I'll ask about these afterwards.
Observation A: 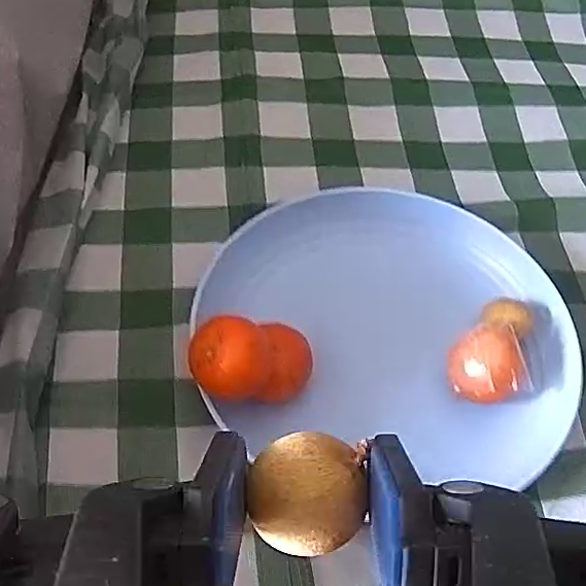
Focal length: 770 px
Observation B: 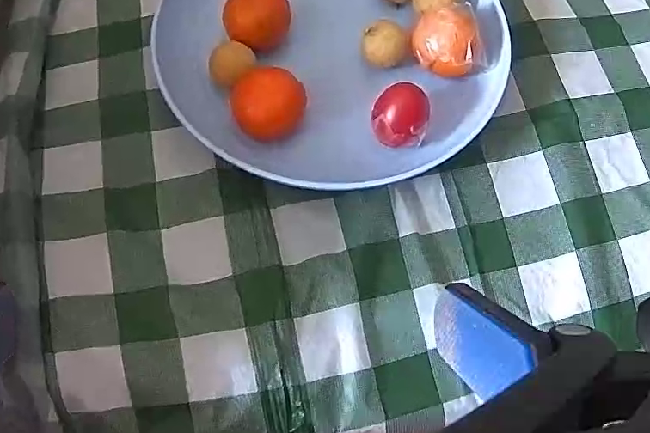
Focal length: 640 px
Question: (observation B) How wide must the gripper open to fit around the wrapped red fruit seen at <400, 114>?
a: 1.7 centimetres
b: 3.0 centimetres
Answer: b: 3.0 centimetres

